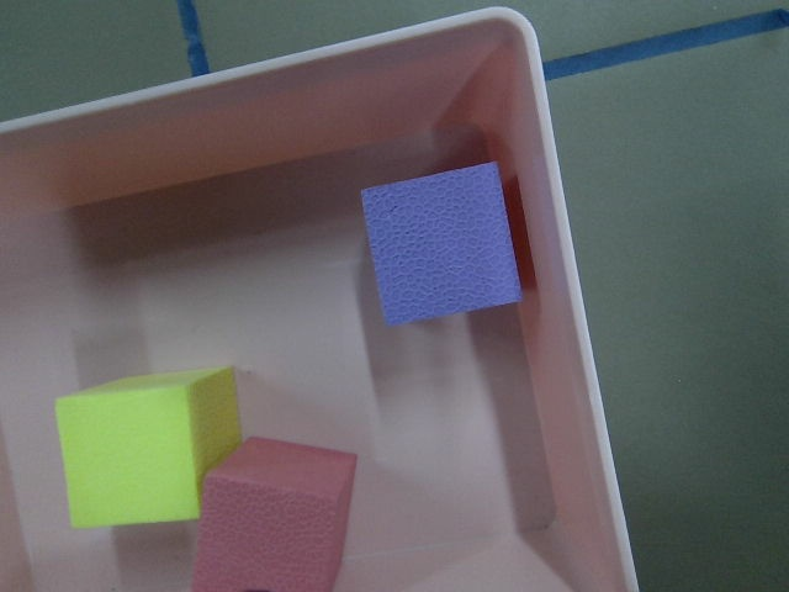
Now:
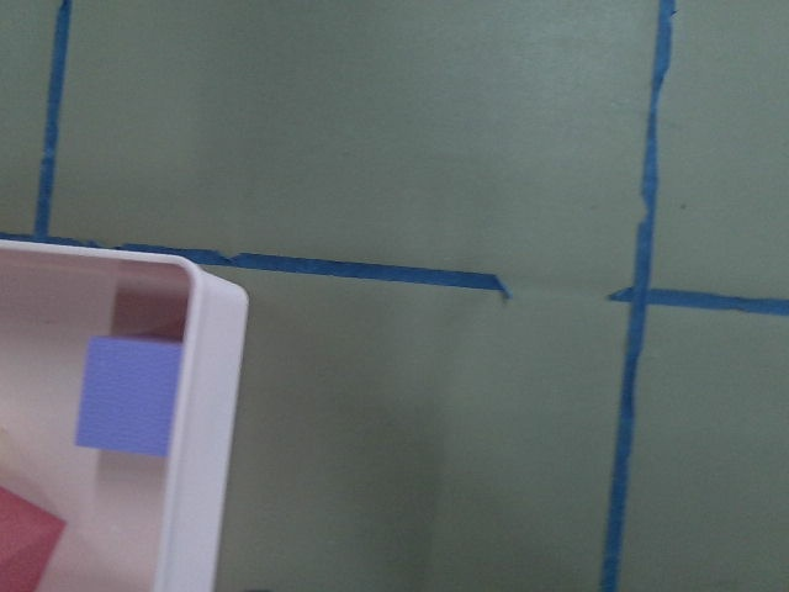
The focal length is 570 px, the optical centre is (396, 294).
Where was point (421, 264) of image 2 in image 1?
[683, 25]
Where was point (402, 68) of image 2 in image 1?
out of view
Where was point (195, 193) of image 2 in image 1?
[385, 29]
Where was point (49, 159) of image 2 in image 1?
[199, 46]
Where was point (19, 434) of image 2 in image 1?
[265, 372]
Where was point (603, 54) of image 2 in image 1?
out of view
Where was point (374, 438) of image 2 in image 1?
[689, 245]
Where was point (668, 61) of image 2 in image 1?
out of view
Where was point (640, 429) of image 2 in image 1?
out of view
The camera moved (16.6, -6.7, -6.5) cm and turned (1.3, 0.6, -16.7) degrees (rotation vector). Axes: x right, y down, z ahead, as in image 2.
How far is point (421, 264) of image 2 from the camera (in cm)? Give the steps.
Same point in image 1: (683, 25)
Lens distortion: small
Corrected for the turn = (683, 25) rotated by (-1.3, -0.6, 16.7) degrees = (735, 133)
Disparity in x = 735 - 421 = 314 px
Pixels from centre = 735 - 396 = 339 px
Depth = (focal length * move right - pixels from centre * move ahead) / disparity = (570 * 16.6 - 339 * (-6.5)) / 314 = (9462 - (-2203.5)) / 314 = 11665.5 / 314 = 37.2 cm
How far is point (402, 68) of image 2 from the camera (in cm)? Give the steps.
Same point in image 1: out of view, so can't triangulate
Estimated depth ~ 37.5 cm
